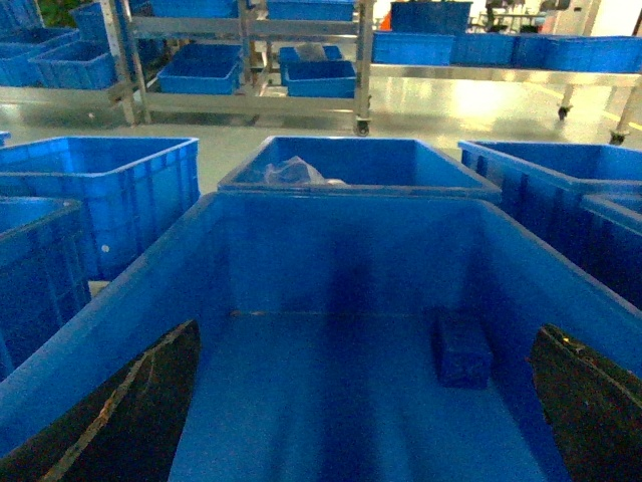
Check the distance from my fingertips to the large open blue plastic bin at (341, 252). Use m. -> approx 0.390 m
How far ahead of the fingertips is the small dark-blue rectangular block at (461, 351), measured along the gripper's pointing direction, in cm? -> 20.6 cm or so.
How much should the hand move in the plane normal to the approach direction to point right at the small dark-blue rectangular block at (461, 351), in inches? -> You'd move 4.6 in to the right and 8.2 in down.
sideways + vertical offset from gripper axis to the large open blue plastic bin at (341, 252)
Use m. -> To line the gripper up with the large open blue plastic bin at (341, 252) in its own frame, it should move 0.007 m to the right and 0.181 m down.
